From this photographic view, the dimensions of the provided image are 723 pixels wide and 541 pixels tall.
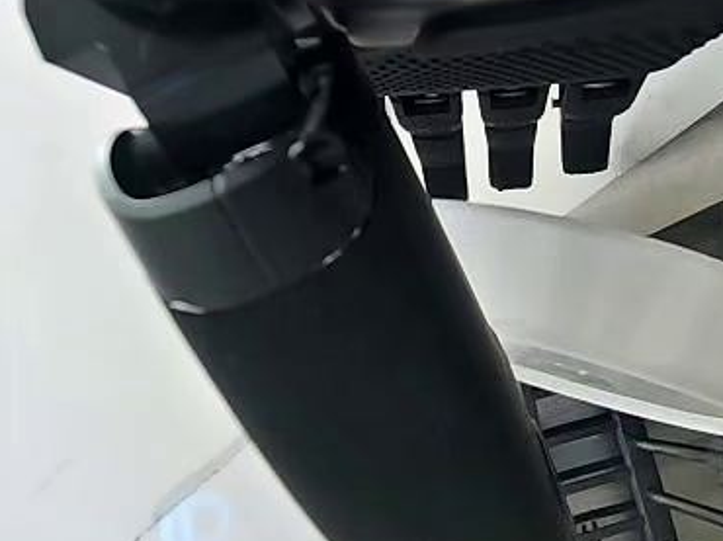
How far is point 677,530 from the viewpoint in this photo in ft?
0.982

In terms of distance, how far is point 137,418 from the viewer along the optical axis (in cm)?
48.3

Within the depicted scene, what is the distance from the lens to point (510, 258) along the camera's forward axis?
0.132m

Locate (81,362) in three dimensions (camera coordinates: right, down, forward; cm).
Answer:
(-21.5, 7.0, 48.9)

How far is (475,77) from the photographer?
8.9cm

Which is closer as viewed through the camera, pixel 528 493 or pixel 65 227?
pixel 528 493

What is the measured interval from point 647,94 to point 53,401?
1.552 ft

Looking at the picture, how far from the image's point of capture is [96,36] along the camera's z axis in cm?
5.3

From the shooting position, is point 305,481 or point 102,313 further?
point 102,313

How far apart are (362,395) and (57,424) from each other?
48.9 cm

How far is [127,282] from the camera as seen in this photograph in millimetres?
501

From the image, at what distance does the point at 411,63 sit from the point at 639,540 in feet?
1.065

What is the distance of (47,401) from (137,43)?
49.6 cm

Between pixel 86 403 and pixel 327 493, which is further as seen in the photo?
pixel 86 403

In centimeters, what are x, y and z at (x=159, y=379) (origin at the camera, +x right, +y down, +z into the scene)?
(-15.7, 8.5, 48.8)

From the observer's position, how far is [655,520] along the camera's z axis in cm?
30.3

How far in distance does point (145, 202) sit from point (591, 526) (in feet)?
1.070

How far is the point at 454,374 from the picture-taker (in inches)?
2.39

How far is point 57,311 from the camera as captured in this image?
49.5cm

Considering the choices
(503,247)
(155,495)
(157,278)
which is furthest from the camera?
(155,495)

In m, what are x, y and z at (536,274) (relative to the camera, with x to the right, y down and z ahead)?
(0.039, 0.001, 0.128)

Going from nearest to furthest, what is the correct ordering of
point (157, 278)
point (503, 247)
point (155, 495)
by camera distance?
1. point (157, 278)
2. point (503, 247)
3. point (155, 495)
